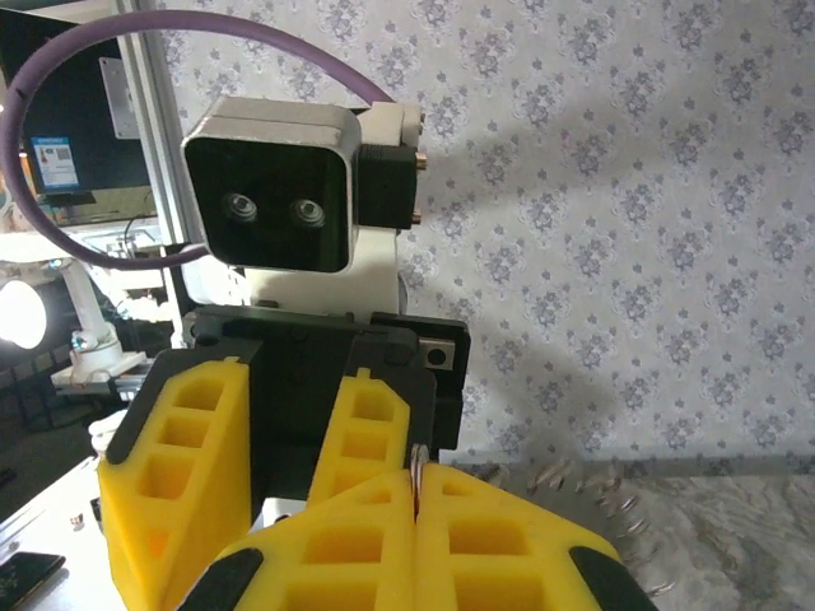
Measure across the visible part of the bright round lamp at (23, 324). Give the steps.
Real size ≈ 12.6 cm
Edges: (23, 283), (23, 348)
Size in pixels = 348 − 283 = 65 px
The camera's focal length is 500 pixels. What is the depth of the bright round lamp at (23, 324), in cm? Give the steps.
Depth = focal length × real size ÷ size in pixels = 500 × 12.6 ÷ 65 = 96.9 cm
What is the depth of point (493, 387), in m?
0.707
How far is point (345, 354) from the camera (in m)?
0.157
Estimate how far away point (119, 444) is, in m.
0.114
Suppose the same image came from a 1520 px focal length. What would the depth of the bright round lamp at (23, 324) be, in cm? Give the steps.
Depth = focal length × real size ÷ size in pixels = 1520 × 12.6 ÷ 65 = 294.6 cm
